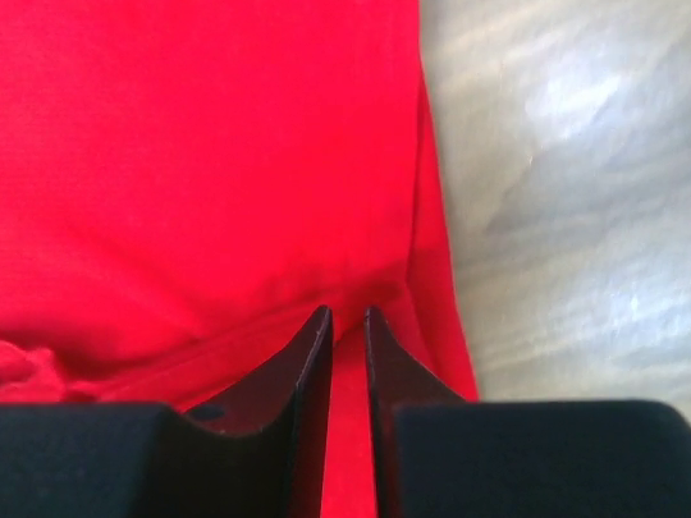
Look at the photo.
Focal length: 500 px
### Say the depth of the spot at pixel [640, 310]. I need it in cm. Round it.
Looks like 16 cm.

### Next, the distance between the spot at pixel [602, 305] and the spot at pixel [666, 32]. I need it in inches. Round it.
Somewhere around 3 in.

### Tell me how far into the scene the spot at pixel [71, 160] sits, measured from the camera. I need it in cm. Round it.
About 19 cm.

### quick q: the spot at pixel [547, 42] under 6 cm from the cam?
Nope.

